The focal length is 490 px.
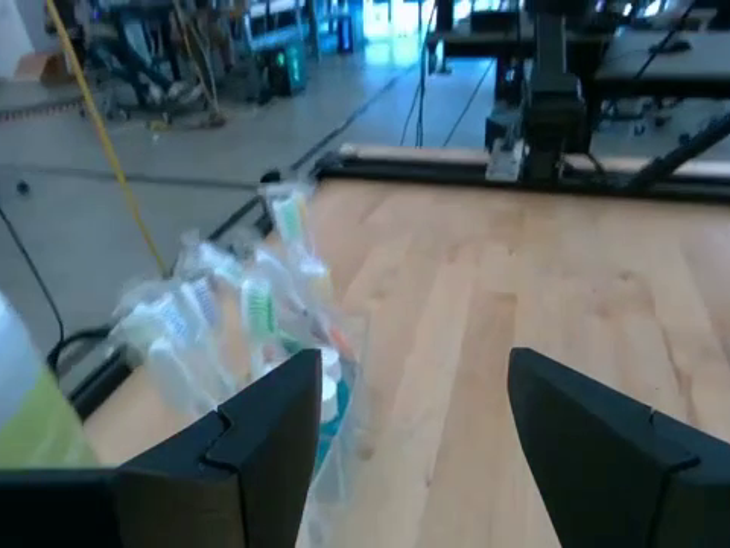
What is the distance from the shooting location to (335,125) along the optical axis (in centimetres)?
390.1

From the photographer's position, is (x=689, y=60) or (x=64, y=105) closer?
(x=689, y=60)

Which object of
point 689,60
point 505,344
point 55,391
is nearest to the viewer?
point 55,391

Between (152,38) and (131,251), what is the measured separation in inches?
113.72

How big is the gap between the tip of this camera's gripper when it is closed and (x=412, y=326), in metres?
0.40

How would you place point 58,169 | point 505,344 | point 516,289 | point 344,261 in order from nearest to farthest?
point 505,344 < point 516,289 < point 344,261 < point 58,169

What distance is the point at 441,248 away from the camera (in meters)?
0.63

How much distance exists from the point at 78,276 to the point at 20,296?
0.24 metres

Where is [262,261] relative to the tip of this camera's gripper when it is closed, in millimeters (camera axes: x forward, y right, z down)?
(186, -72, -28)

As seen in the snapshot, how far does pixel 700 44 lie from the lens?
1.28m

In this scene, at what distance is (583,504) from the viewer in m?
0.08

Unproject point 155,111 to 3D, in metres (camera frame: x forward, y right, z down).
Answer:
(4.417, -1.873, -1.451)

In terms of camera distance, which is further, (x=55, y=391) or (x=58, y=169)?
(x=58, y=169)

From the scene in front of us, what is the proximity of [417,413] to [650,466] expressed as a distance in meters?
0.36

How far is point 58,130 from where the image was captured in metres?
4.30

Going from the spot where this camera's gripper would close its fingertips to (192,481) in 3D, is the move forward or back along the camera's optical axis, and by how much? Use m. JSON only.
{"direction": "back", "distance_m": 0.062}

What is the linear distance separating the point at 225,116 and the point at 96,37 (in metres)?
1.22

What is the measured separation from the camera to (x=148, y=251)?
94.44 inches

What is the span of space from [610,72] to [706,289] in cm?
73.1

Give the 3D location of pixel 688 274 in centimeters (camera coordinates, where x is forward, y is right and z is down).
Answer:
(54.8, 36.4, 0.1)

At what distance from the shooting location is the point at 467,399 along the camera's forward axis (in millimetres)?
416

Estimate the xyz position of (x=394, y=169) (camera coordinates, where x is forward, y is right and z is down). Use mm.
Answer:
(834, 50, -175)

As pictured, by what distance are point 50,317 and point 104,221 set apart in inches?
34.59

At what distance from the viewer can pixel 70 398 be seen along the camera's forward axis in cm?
41.8

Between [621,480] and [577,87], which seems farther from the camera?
[577,87]

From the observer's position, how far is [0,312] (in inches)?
7.80

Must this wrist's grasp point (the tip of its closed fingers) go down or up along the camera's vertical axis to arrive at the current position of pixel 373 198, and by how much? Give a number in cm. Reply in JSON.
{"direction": "up", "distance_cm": 13.8}
